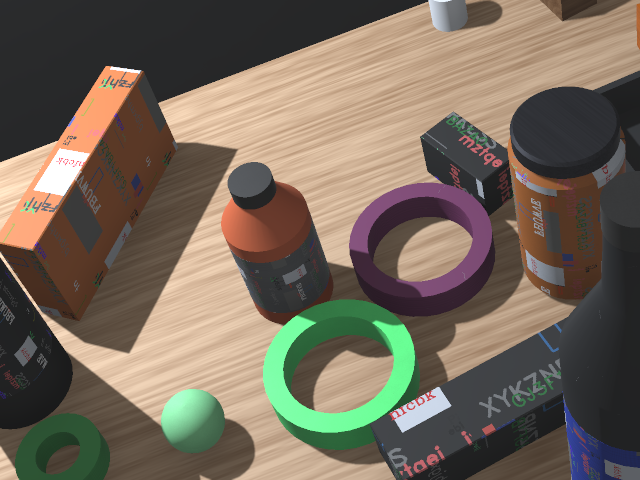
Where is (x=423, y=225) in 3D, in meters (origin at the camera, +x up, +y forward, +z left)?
(0.011, 0.896, -0.077)

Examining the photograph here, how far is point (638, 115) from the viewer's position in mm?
913

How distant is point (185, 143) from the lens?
1.001 m

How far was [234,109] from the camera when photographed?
101.3cm

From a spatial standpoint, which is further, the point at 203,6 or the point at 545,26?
the point at 203,6

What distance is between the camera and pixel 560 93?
0.752 metres

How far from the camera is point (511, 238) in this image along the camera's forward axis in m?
0.872

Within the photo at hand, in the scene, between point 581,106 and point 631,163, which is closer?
point 581,106

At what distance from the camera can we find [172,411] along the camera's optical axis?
2.604ft

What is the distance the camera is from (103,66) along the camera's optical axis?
1.333 metres

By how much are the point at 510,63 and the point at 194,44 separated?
1.571ft

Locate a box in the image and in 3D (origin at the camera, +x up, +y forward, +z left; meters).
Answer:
(468,161), at (0.057, 0.870, -0.107)

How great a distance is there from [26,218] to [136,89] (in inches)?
5.44

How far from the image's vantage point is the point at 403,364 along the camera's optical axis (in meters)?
0.799

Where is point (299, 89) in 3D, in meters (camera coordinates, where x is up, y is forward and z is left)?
(0.126, 1.012, 0.017)

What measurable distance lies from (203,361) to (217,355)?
11 mm

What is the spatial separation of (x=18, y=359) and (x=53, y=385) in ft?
0.160
